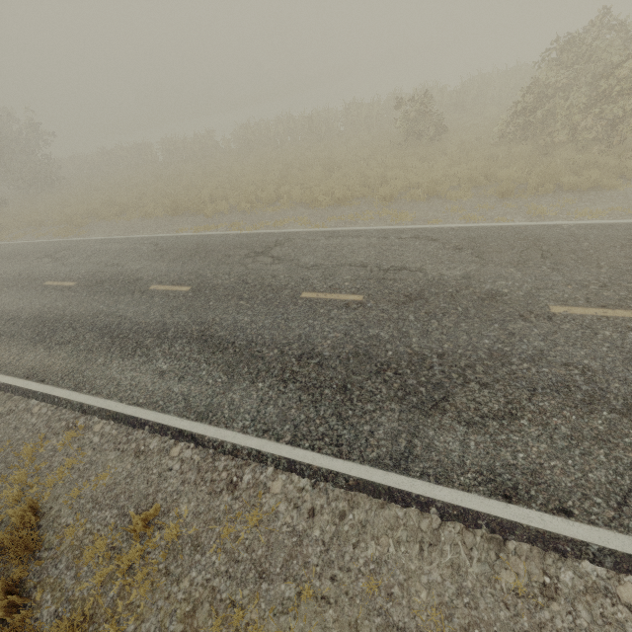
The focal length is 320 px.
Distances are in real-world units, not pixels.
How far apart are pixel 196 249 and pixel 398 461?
31.5 ft

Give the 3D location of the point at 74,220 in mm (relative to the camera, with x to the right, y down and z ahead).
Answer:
(-13049, -5150, 17078)

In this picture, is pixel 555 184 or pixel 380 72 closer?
pixel 555 184

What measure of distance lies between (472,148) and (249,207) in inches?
380

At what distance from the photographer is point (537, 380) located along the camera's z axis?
476 cm

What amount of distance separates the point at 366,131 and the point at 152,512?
2084 centimetres

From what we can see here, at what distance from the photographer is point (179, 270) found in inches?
393

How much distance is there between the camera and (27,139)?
24.1 metres

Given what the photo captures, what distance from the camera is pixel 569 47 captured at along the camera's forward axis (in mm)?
11133

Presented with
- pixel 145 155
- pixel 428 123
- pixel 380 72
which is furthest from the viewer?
pixel 380 72

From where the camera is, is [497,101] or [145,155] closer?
[497,101]

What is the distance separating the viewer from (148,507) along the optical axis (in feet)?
15.6

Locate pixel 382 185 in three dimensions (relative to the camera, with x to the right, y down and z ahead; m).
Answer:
(2.71, -5.32, 12.86)

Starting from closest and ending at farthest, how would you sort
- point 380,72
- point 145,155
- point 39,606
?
point 39,606 < point 145,155 < point 380,72

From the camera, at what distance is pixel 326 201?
12.3 meters

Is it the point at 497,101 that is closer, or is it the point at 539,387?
the point at 539,387

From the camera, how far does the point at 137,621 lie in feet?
12.3

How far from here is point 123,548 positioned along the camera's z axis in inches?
173

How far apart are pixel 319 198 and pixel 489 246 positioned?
6.42 meters

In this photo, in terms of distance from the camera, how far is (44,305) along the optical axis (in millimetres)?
9977

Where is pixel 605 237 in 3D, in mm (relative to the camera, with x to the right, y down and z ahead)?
(6496, -1759, 7082)
